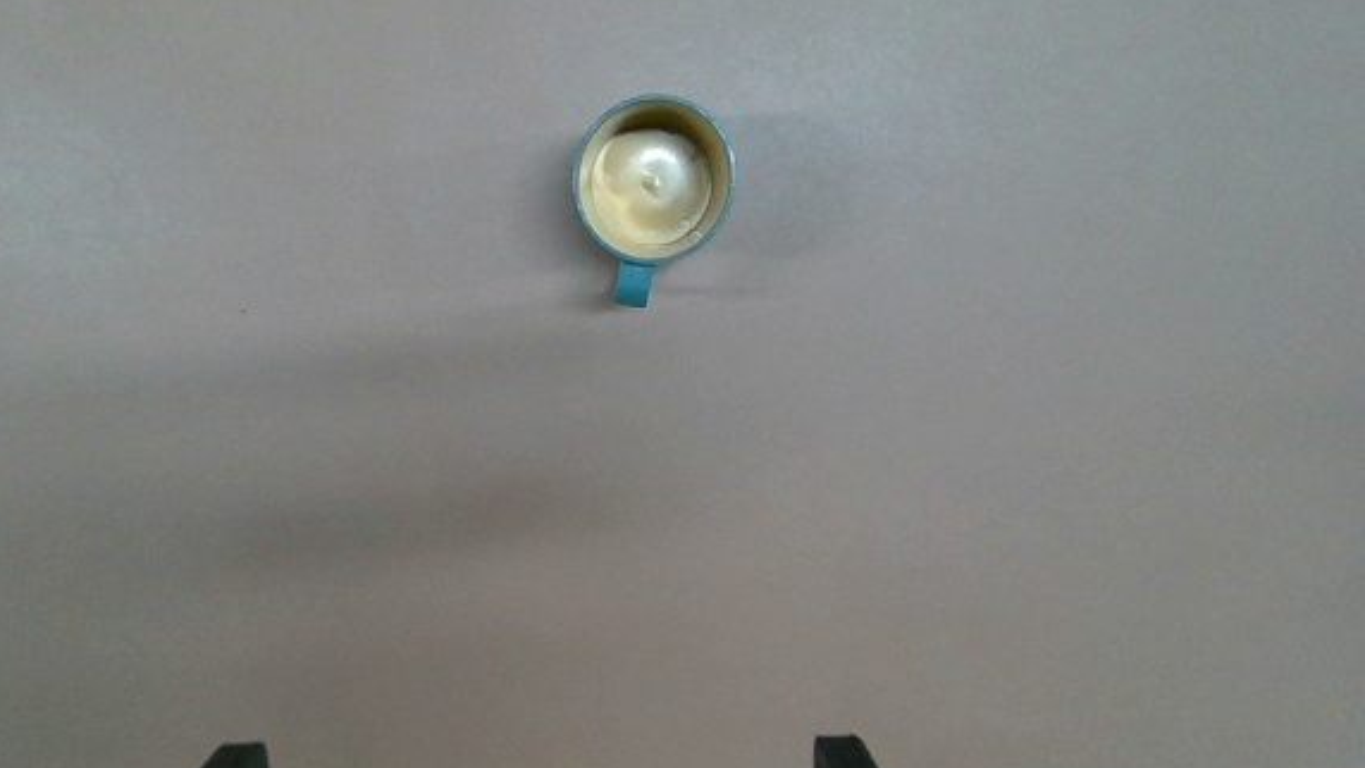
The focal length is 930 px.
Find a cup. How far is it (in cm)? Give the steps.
Position in the image: (652, 160)
Edges: (594, 240), (711, 118)
Apparent size = √((711 − 594)² + (240 − 118)²) = 169 px
Physical size ≈ 9.2 cm
Depth = focal length × physical size / apparent size = 930 × 9.2 / 169 = 50.6 cm
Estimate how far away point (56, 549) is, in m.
0.621
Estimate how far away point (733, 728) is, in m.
0.632
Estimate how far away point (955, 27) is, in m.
0.527
